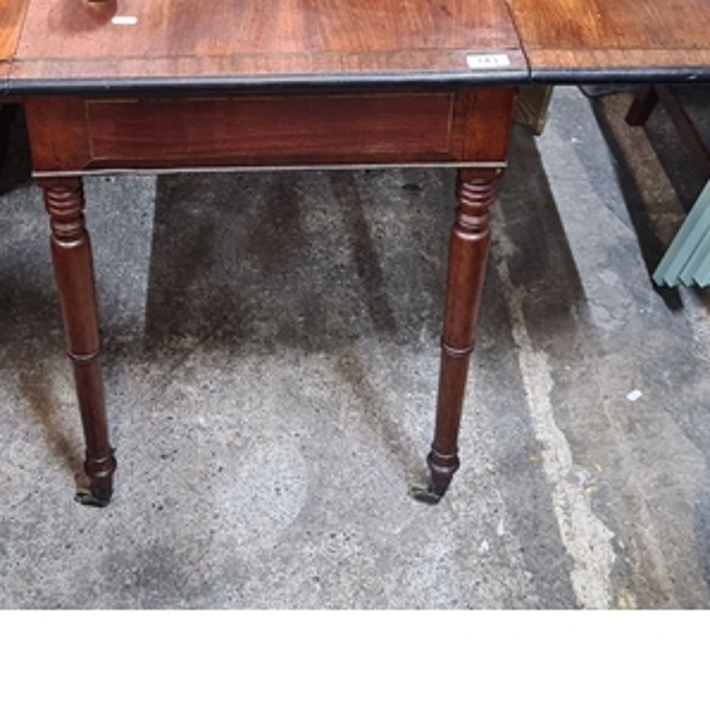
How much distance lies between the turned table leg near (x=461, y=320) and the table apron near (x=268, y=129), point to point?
About 0.35m apart.
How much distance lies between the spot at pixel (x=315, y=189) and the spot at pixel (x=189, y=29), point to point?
About 0.89m apart.
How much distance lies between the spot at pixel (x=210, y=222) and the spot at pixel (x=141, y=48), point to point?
About 0.84m apart.
